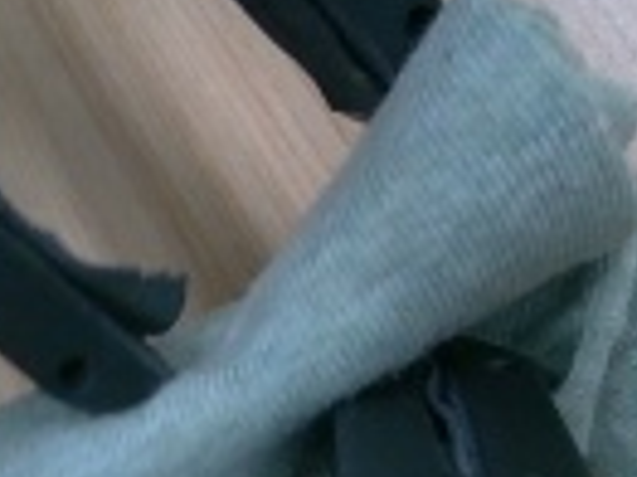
Let me know the depth of the sock located at 410,245. (Unit: centimetres) 7.8 cm
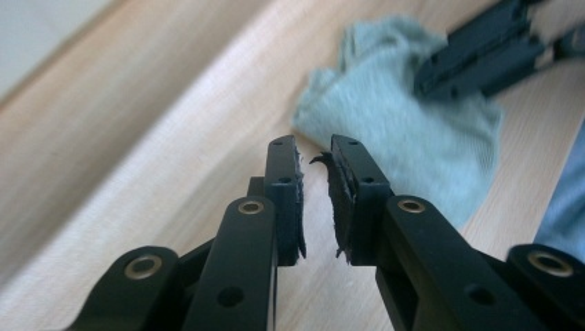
Let me know the depth of the sock located at 406,138. (Unit: centimetres) 10.7 cm
